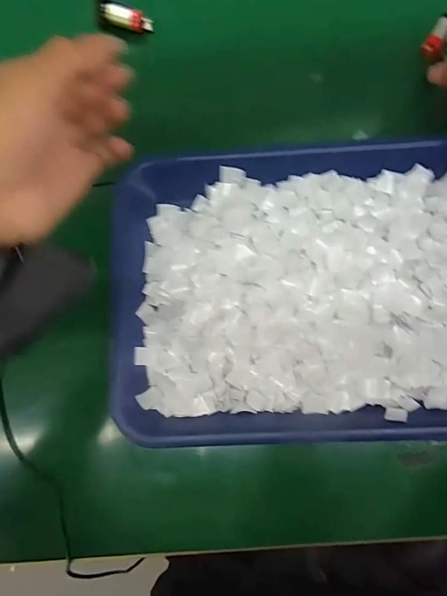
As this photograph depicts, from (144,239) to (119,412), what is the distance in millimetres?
154

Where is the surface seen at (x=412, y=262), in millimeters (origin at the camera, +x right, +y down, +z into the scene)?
(163, -30, 323)

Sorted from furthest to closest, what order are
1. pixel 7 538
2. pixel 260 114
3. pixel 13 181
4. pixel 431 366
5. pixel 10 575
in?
pixel 260 114, pixel 10 575, pixel 7 538, pixel 431 366, pixel 13 181

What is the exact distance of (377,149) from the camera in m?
0.339

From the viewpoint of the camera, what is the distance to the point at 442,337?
306 mm

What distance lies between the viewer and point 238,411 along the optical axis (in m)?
0.317

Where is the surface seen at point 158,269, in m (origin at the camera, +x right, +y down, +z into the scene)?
(-0.055, -0.022, 0.356)

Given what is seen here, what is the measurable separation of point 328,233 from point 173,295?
14.8 centimetres

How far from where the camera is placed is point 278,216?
355 millimetres

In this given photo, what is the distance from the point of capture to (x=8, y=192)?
231 millimetres

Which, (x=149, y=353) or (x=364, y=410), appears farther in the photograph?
(x=149, y=353)

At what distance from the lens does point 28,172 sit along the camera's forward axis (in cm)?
23.5

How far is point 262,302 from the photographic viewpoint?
1.097 feet

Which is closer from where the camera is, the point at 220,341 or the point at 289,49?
the point at 220,341

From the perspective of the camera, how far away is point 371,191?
348 millimetres

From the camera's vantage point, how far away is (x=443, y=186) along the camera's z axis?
1.124 feet

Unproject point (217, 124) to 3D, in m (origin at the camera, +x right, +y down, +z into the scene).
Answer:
(-0.005, -0.227, 0.551)

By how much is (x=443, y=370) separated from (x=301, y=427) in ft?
0.420

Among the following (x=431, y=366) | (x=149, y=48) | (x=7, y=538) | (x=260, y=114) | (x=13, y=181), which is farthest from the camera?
(x=260, y=114)

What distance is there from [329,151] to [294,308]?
14.0 centimetres

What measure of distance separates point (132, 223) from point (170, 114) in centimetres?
24.5

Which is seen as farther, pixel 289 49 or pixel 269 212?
pixel 289 49
